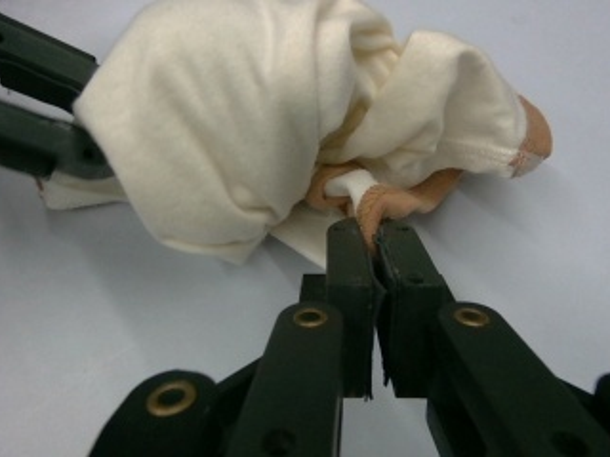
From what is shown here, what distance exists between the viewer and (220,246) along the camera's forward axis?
0.098 meters

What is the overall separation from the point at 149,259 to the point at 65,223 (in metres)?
0.037

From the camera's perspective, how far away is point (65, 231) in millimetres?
153

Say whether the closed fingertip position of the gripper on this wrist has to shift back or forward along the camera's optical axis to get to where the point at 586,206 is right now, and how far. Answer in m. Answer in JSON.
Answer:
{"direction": "forward", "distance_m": 0.029}

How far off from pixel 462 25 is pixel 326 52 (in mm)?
153

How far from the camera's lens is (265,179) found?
0.085 m

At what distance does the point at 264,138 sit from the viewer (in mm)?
91

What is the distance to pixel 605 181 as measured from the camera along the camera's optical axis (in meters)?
0.145

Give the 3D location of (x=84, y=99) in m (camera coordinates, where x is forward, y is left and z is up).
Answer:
(0.083, 0.043, 0.025)

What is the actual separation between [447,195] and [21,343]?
14.7 centimetres

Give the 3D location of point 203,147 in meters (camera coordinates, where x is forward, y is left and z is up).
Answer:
(0.098, 0.024, 0.019)

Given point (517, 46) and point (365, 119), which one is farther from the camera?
point (517, 46)

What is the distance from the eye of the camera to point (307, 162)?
0.090m

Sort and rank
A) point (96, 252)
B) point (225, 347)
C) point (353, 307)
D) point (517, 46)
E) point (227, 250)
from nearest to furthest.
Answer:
1. point (353, 307)
2. point (227, 250)
3. point (225, 347)
4. point (96, 252)
5. point (517, 46)

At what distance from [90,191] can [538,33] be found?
0.208m

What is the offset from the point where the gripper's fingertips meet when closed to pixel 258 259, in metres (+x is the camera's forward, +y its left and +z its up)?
(0.027, 0.032, -0.004)

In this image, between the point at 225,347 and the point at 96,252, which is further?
the point at 96,252

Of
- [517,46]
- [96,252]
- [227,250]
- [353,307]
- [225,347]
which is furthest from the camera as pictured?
[517,46]

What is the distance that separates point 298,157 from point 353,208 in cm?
2.8

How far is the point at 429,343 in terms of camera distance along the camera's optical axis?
74 millimetres

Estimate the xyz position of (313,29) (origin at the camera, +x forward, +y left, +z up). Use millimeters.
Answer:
(80, -2, 39)

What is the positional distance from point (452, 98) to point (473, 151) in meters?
0.016

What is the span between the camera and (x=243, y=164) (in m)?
0.084

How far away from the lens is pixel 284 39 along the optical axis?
83 millimetres

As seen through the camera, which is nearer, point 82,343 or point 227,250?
point 227,250

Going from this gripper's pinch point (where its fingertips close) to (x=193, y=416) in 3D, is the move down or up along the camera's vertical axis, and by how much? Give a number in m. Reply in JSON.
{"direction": "down", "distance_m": 0.018}

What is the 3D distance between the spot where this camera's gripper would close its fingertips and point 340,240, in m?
0.022
